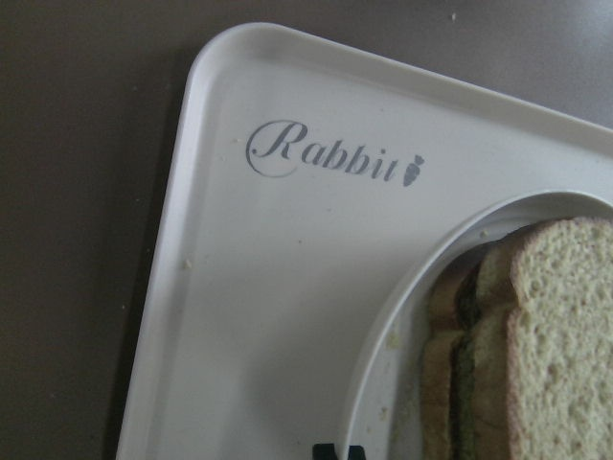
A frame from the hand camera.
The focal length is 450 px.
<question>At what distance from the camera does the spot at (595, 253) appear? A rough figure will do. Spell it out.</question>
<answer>Seventeen centimetres.</answer>
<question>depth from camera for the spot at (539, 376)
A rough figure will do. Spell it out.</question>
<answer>Fifteen centimetres.</answer>
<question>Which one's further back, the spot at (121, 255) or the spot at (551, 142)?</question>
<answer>The spot at (551, 142).</answer>
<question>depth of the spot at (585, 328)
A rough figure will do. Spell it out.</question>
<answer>Sixteen centimetres.</answer>
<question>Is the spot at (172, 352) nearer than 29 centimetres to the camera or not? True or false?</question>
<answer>True.</answer>
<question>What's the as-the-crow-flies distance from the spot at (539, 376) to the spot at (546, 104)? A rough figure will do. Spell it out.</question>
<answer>Sixteen centimetres.</answer>
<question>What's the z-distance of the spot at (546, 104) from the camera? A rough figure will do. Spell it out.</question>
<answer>Twenty-five centimetres.</answer>
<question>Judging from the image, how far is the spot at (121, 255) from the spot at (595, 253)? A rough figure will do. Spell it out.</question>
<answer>Nineteen centimetres.</answer>
